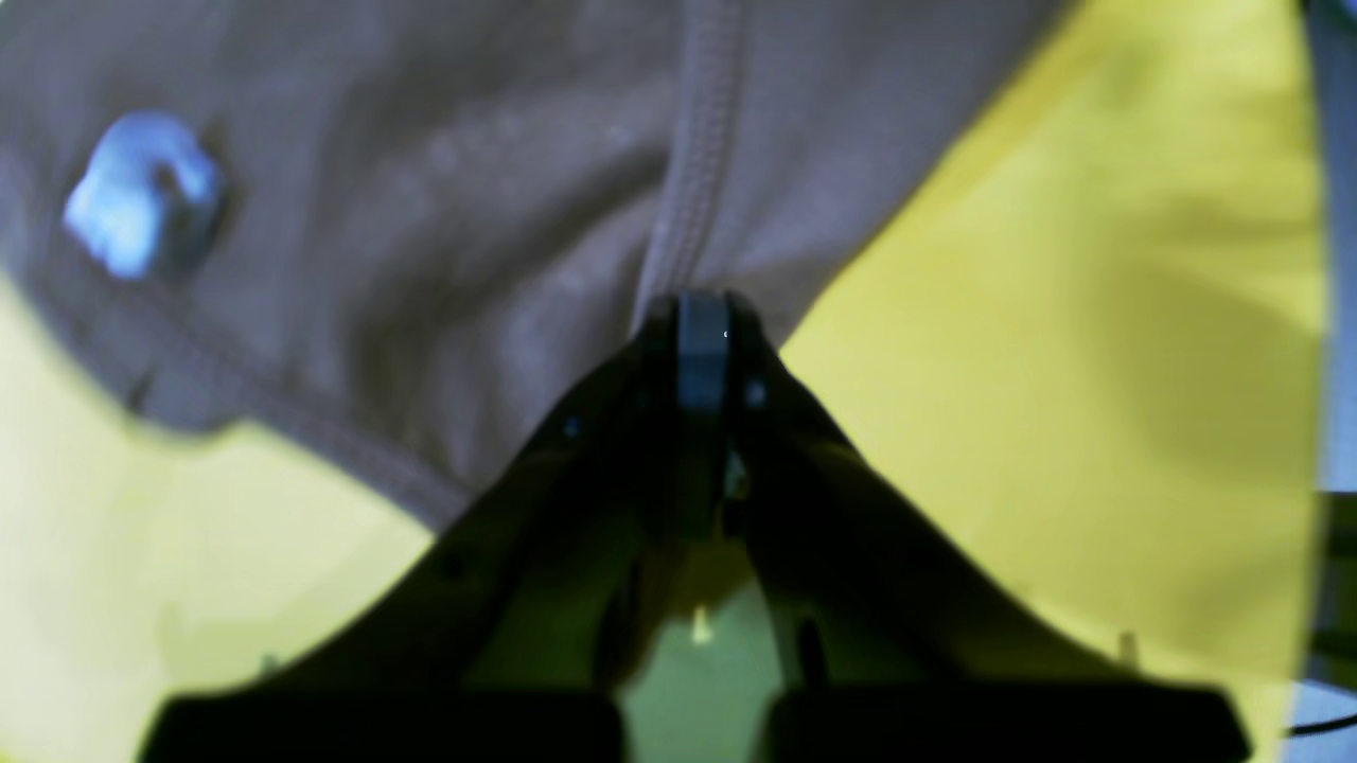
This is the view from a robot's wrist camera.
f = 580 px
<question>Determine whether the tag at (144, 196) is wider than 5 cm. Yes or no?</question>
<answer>No</answer>
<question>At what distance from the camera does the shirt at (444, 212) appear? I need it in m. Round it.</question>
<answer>It's 0.13 m away.</answer>
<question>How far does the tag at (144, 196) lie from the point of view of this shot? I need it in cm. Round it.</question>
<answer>Around 12 cm.</answer>
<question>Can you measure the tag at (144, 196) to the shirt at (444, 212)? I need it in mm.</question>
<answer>approx 66 mm</answer>
